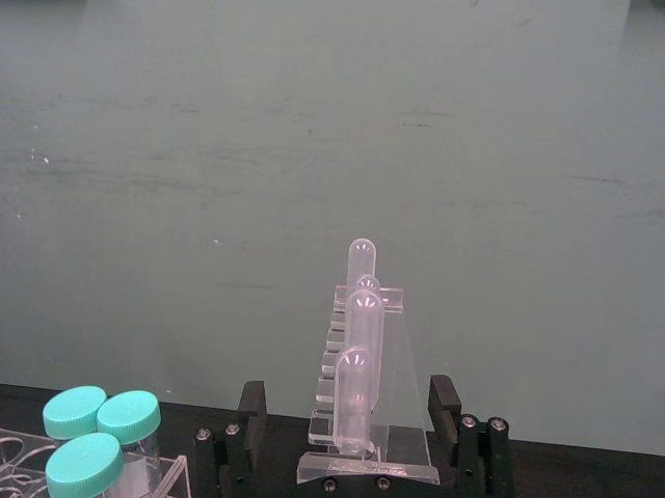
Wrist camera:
Compute the depth of the spot at pixel (540, 403) in camera coordinates. A rough figure will do. 0.79 meters.
From where the camera stands, is the spot at pixel (302, 383) or the spot at pixel (395, 90) closer? The spot at pixel (395, 90).
How far off is the spot at pixel (329, 173) from whoever took this picture? A rough figure will do. 0.68 meters.
I'd like to know the distance between the spot at pixel (395, 90) and the spot at pixel (302, 383). A rough figure will do. 0.59 meters.
How long would a straight line from the spot at pixel (479, 285) to the spot at pixel (606, 400) be? A rough figure will do. 0.35 meters.
Could you estimate how far the spot at pixel (606, 400) is from the camera? A rough figure will do. 0.77 meters.
For this image, determine the depth of the spot at pixel (479, 285). A rough figure will do. 0.72 meters.
Need depth of the spot at pixel (202, 146) from the camera. A rough figure will do. 0.70 meters.
